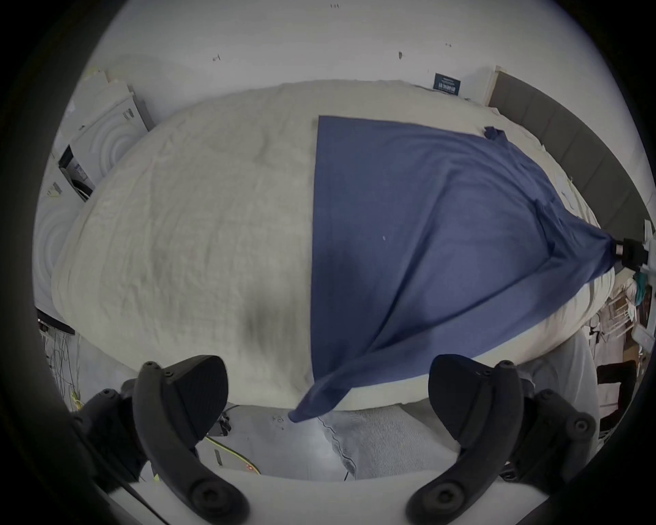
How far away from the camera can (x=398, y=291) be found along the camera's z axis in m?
0.174

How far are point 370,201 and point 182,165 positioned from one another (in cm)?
38.5

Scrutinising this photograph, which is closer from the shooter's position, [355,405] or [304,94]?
[355,405]

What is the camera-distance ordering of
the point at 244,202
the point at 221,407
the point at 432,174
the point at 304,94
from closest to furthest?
the point at 221,407 < the point at 244,202 < the point at 432,174 < the point at 304,94

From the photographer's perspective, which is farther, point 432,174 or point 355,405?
point 432,174

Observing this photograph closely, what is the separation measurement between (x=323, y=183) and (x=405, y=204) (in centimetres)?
10.8

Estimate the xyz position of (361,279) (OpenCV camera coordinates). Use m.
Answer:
(0.031, 0.015, 0.180)

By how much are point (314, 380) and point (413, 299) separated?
0.115 metres

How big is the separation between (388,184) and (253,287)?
211 millimetres

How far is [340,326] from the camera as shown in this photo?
161 mm

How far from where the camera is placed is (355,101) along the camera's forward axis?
0.415 m

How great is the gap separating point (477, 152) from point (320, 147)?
343 mm

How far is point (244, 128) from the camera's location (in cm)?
34.4

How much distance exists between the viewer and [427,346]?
148mm

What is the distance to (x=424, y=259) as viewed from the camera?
0.186 meters

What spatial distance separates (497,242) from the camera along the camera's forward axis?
198 mm

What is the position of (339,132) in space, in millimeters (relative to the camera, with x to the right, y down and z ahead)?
(21, -242, 307)

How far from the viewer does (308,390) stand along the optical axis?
5.57 inches

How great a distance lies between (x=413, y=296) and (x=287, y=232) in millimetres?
144

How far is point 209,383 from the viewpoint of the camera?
6.3cm

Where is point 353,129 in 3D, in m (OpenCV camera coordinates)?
(0.047, -0.260, 0.316)

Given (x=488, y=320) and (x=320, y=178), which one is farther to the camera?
(x=320, y=178)

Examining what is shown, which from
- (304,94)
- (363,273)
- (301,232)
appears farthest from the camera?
(304,94)
